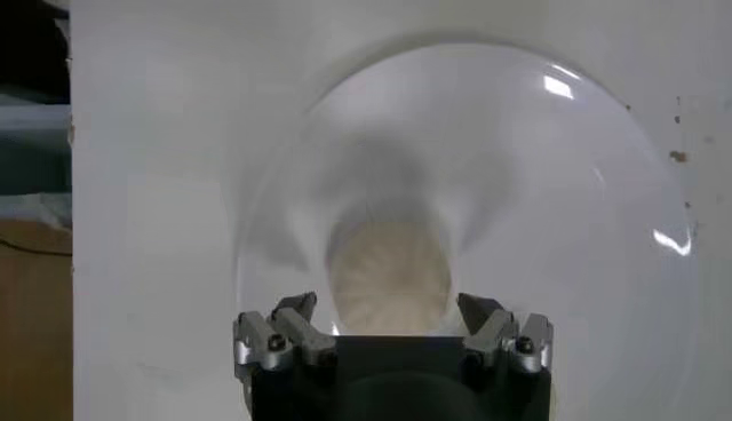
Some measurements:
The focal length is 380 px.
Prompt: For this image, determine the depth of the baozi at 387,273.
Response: The depth is 246 millimetres.

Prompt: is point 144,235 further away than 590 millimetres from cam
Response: No

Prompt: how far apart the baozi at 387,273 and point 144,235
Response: 165 millimetres or so.

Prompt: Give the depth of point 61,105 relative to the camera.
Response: 698 millimetres from the camera.

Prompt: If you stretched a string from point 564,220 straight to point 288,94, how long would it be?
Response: I'd say 223 millimetres.

